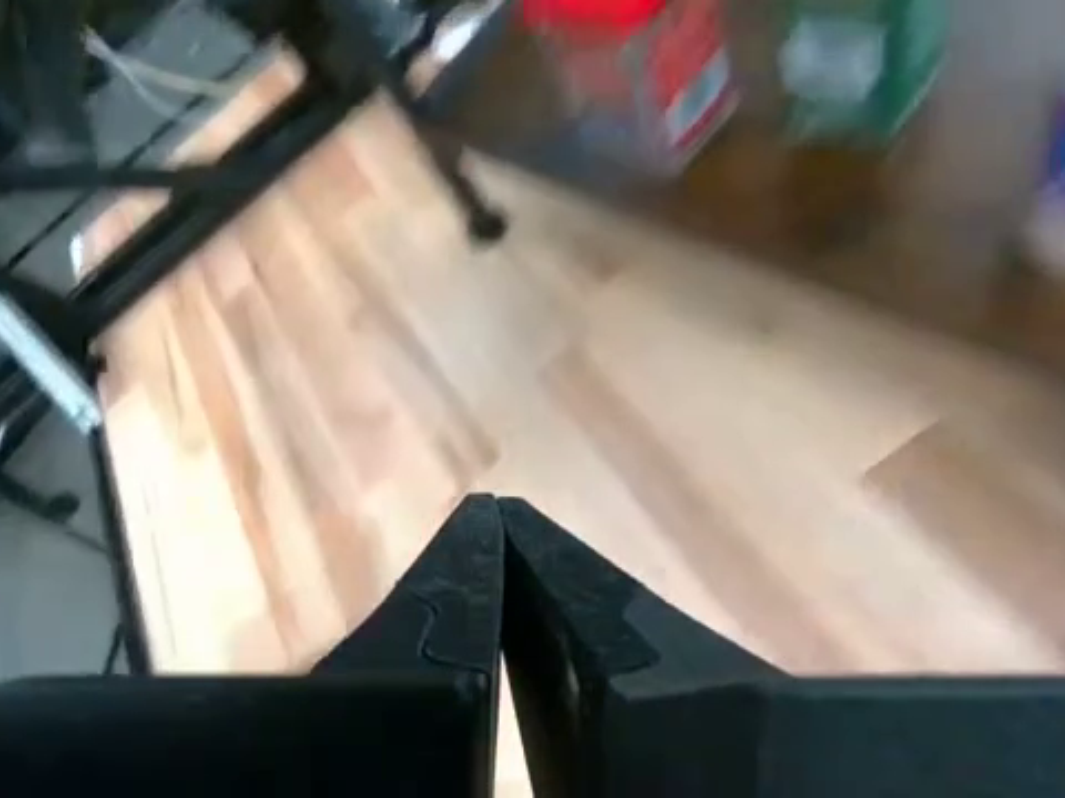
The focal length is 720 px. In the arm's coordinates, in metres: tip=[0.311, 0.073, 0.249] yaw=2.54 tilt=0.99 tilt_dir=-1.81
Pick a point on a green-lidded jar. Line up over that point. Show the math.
Green-lidded jar: at (888, 67)
Where the gripper would land: (752, 721)
Offset right in the picture ≈ 0.111 m
Offset up in the picture ≈ 0.208 m
Picture right, in the arm's axes = (cos(yaw), sin(yaw)) = (cos(2.54), sin(2.54)) = (-0.824, 0.566)
Picture up, in the arm's axes = (-sin(yaw), cos(yaw)) = (-0.566, -0.824)
Move = offset right × picture right + offset up × picture up = 0.111 × (-0.824, 0.566) + 0.208 × (-0.566, -0.824) = (-0.209, -0.109) m
New position = tip + move = (0.311, 0.073) + (-0.209, -0.109) = (0.102, -0.036) m
Distance to move = √((-0.209)² + (-0.109)²) = 0.236 m
Lined up already (within 0.02 m)? 0.236 ≥ 0.02, so no
